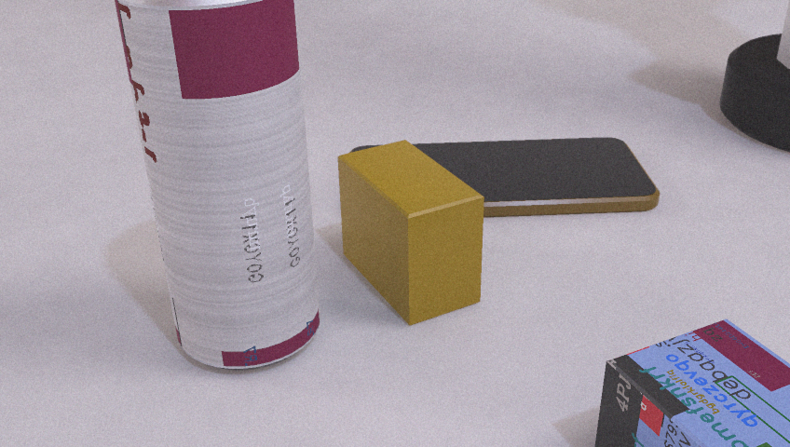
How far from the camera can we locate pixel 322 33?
2.119 ft

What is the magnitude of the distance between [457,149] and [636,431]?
228 mm

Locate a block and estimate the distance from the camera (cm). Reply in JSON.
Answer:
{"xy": [412, 229], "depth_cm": 29.3}

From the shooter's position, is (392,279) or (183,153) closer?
(183,153)

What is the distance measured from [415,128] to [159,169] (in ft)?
0.79

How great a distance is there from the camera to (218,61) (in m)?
0.23

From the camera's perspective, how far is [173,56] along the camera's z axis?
0.765 ft

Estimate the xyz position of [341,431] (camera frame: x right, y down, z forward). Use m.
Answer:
(-0.017, 0.067, 0.266)

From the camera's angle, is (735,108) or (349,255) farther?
(735,108)

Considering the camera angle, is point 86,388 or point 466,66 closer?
point 86,388

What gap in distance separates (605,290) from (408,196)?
3.64 inches

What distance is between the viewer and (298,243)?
0.28m

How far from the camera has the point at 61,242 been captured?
374 mm

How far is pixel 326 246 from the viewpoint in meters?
0.37

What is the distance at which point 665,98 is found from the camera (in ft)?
1.68

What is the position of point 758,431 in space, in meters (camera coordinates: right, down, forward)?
(0.091, 0.052, 0.208)

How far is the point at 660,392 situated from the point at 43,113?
16.68 inches

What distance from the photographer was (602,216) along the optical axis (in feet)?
1.26
